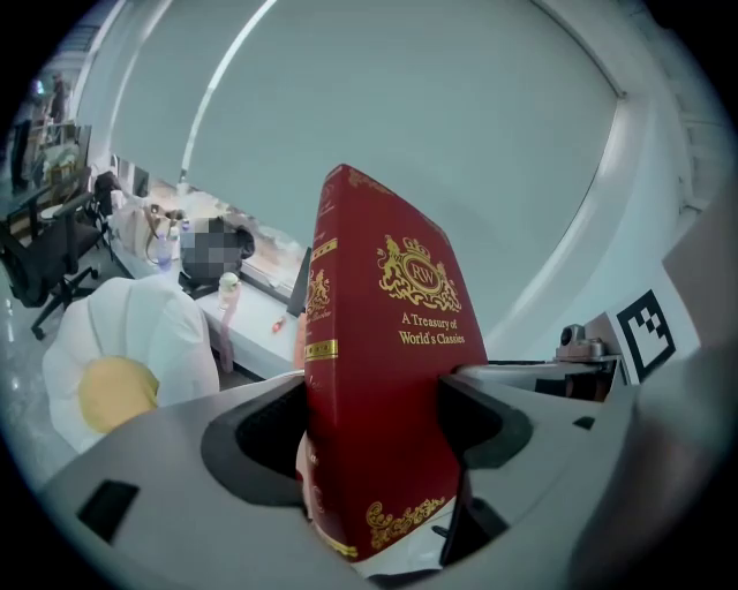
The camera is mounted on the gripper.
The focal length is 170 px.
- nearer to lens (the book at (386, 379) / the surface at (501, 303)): the book at (386, 379)
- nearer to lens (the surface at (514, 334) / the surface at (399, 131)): the surface at (399, 131)
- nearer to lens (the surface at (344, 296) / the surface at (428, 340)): the surface at (344, 296)
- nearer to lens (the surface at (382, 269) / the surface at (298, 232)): the surface at (382, 269)
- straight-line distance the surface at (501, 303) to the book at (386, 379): 814 millimeters
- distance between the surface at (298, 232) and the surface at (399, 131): 489 millimeters
